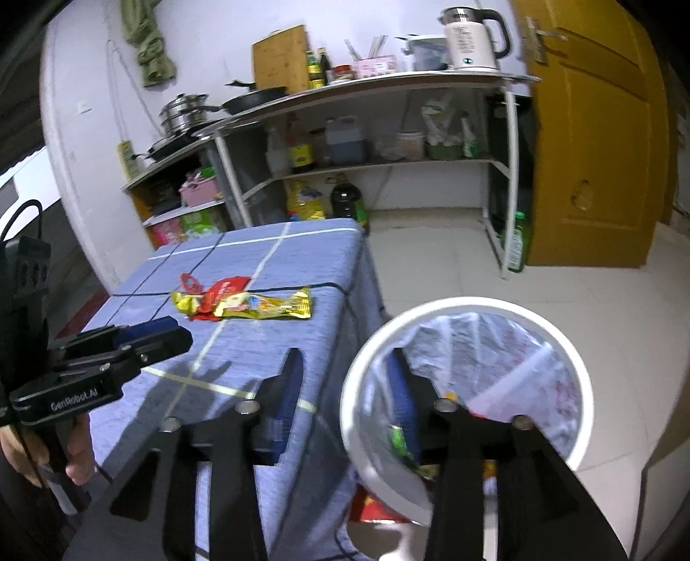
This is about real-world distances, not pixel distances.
The distance separating the point at (x=387, y=216) and the point at (x=252, y=162) is roughly 0.711 m.
Between the point at (x=119, y=280) and the point at (x=166, y=137), the greater distance from the camera belongs to the point at (x=119, y=280).
Comparing how far the point at (x=467, y=434) and the point at (x=387, y=216) are from the camera, the farther is the point at (x=387, y=216).
